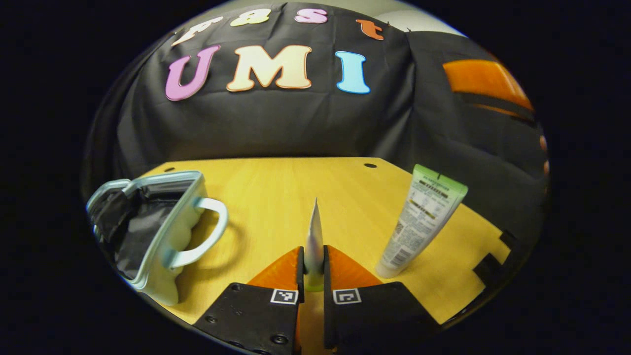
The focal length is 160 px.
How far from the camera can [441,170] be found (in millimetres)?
561

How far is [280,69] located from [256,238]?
639mm

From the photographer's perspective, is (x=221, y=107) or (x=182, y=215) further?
(x=221, y=107)

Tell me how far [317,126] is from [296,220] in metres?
0.48

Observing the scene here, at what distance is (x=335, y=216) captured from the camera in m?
0.28

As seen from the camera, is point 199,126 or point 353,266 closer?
point 353,266

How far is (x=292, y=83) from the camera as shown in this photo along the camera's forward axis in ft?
1.64

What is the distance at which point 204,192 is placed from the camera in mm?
240

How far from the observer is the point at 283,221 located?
0.26 m

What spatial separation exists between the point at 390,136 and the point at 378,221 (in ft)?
1.94

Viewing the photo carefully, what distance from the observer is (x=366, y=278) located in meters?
0.08

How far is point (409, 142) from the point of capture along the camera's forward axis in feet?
2.34

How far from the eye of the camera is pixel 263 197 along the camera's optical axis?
326mm

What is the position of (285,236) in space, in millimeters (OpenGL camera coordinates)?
(-46, -96, -222)

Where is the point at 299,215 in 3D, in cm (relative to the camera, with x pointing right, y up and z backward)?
(-2.8, -7.2, -27.5)

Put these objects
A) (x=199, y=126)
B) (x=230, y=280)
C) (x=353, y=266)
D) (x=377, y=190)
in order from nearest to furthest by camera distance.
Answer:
1. (x=353, y=266)
2. (x=230, y=280)
3. (x=377, y=190)
4. (x=199, y=126)

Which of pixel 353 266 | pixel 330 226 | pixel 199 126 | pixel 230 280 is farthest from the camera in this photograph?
pixel 199 126

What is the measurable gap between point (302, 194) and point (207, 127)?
1.759 feet

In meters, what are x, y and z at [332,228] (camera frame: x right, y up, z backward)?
(0.028, -0.089, -0.248)

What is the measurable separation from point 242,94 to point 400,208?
0.67m

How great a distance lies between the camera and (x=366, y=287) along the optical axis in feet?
0.21

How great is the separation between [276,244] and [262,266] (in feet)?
0.15
